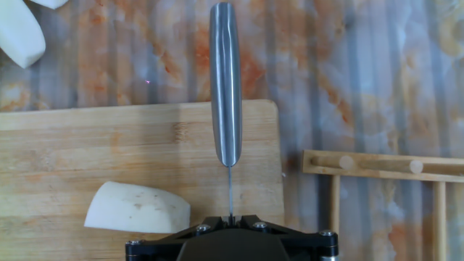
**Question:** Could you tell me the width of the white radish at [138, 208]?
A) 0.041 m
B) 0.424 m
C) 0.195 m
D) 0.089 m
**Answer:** A

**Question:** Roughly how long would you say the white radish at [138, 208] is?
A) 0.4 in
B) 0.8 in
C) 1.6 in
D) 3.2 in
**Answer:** D

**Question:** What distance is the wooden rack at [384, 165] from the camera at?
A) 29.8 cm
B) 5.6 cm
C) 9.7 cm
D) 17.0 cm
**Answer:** A

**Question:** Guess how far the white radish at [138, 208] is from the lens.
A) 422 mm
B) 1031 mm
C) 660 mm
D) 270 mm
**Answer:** D

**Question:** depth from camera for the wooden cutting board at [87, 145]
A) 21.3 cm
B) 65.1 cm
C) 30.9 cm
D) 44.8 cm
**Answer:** C

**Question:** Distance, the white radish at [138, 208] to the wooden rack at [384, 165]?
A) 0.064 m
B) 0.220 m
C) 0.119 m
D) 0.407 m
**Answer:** B

